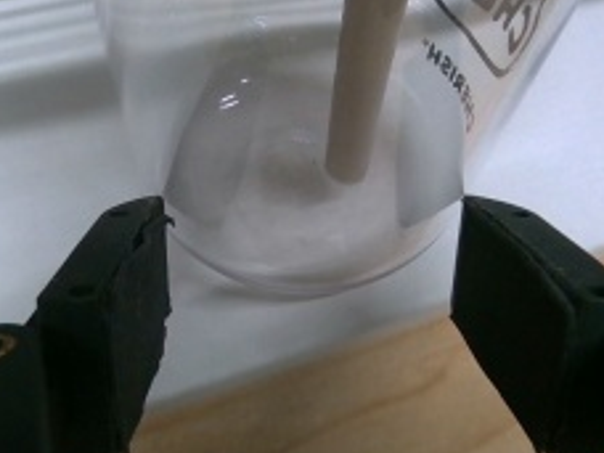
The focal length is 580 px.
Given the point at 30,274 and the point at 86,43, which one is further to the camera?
the point at 86,43

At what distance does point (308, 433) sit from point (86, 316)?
7.3 centimetres

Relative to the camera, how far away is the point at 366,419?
0.422ft

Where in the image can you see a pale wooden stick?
(366, 59)

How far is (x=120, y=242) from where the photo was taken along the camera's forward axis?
0.080 metres

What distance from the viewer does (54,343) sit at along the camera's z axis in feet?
0.221

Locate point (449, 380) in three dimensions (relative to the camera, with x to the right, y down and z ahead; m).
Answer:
(0.033, 0.035, 0.136)

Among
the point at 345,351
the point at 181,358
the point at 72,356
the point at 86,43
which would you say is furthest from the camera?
the point at 86,43

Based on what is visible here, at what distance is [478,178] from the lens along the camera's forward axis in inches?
5.57

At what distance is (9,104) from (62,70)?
0.058 ft

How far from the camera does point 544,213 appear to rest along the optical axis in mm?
143

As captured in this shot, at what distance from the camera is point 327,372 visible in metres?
0.133

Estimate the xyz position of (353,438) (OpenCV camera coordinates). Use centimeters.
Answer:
(1.1, 4.6, 12.6)

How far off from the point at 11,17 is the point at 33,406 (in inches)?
5.77

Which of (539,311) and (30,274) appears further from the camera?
(30,274)

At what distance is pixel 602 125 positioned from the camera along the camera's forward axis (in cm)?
16.0

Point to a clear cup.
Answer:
[319,154]

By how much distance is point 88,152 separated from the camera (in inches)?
5.45
